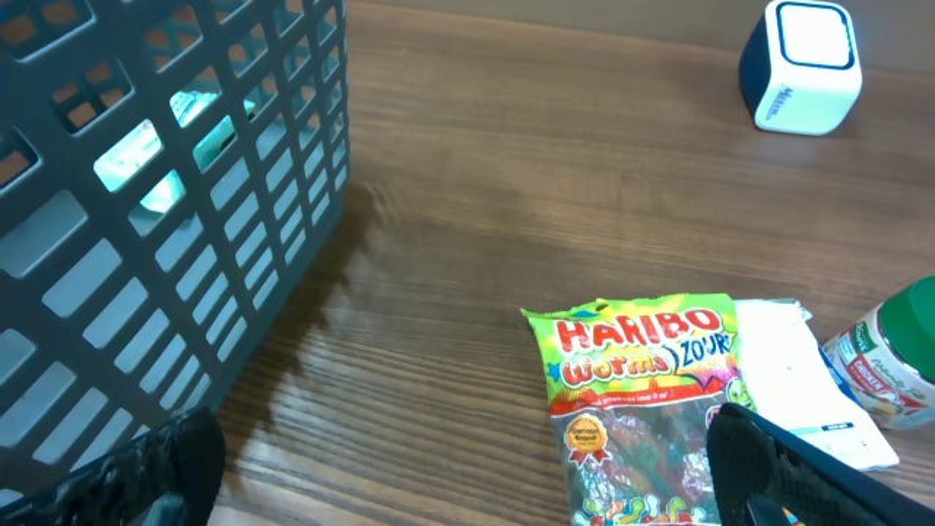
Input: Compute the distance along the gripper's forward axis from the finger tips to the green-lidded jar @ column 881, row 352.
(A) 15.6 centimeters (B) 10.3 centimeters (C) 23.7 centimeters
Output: (A)
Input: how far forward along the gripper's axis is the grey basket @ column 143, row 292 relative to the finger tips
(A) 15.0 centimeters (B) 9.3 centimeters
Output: (B)
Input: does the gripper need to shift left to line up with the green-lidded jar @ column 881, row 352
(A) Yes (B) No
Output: (B)
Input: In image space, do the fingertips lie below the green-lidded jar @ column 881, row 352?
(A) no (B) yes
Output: (B)
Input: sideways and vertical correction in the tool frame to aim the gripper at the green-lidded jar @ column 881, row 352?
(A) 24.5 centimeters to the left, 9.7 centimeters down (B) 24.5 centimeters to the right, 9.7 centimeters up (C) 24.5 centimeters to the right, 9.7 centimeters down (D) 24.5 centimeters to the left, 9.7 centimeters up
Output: (C)
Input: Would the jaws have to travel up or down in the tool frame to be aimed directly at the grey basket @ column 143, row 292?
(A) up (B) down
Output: (B)
